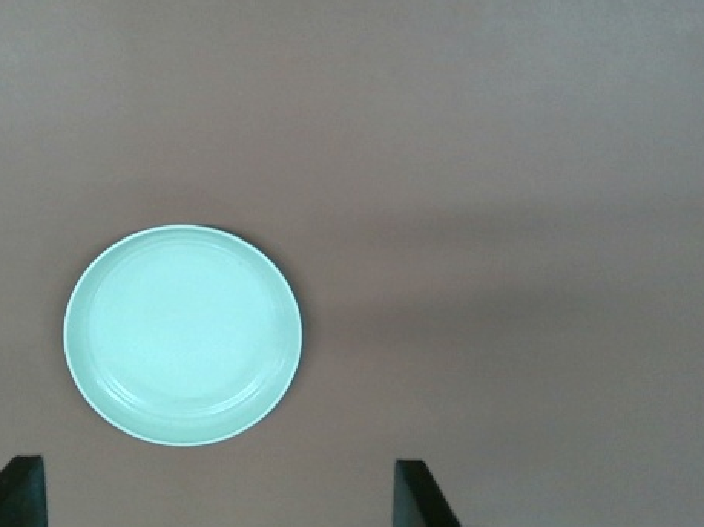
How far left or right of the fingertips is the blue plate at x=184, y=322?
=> 5.5 cm left.
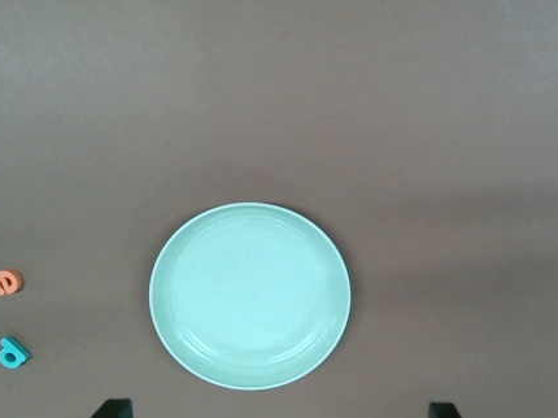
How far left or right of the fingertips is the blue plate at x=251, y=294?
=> 5.6 cm left.
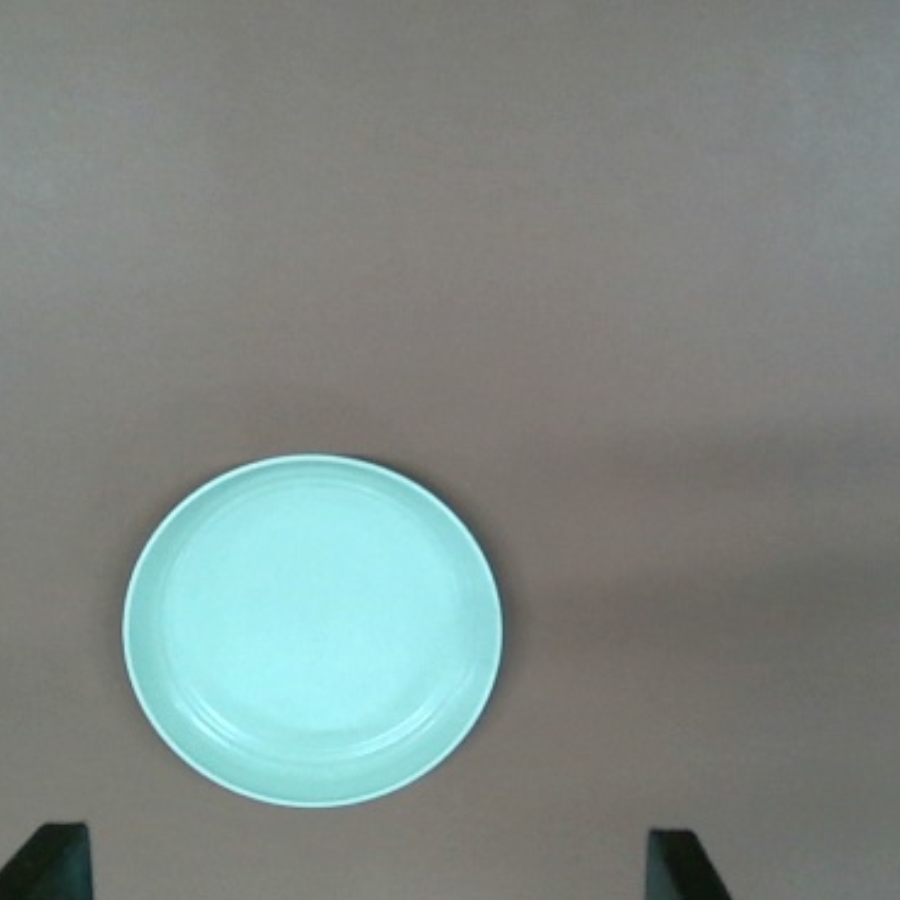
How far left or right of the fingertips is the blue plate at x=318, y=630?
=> 5.3 cm left.
